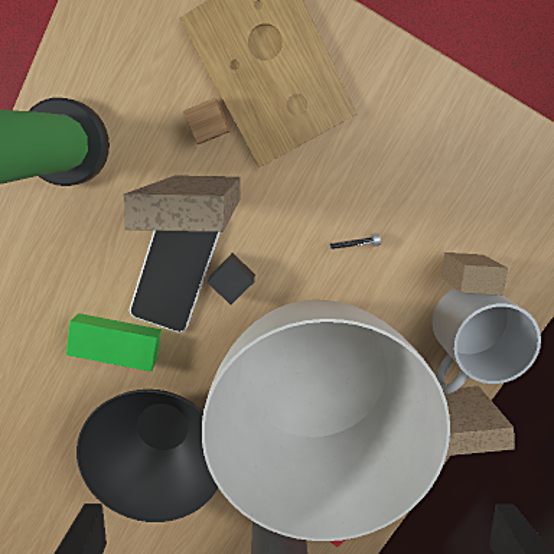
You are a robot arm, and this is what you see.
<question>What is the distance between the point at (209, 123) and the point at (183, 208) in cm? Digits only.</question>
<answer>19</answer>
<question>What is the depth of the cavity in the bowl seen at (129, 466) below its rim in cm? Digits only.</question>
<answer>7</answer>
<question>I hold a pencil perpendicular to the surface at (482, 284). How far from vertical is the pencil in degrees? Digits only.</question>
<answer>0</answer>
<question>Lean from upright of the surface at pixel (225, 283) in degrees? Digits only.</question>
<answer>90</answer>
